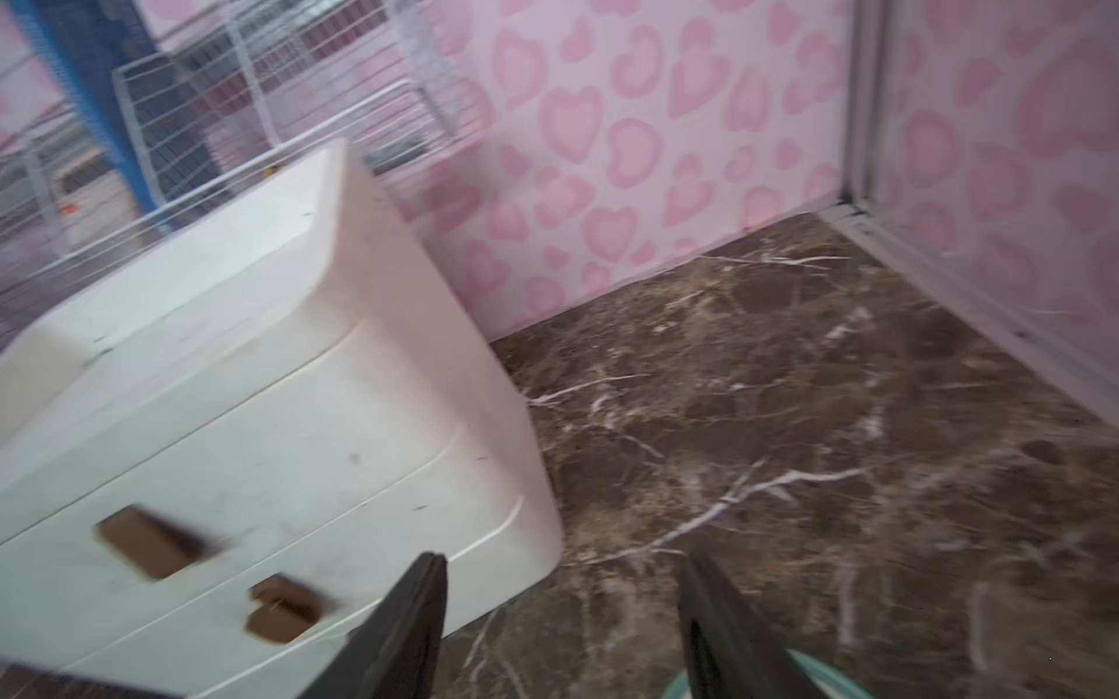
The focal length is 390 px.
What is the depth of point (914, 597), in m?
0.212
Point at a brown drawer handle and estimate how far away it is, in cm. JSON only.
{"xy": [149, 542], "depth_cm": 17.0}
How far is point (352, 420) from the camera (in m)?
0.181
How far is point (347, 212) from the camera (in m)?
0.206
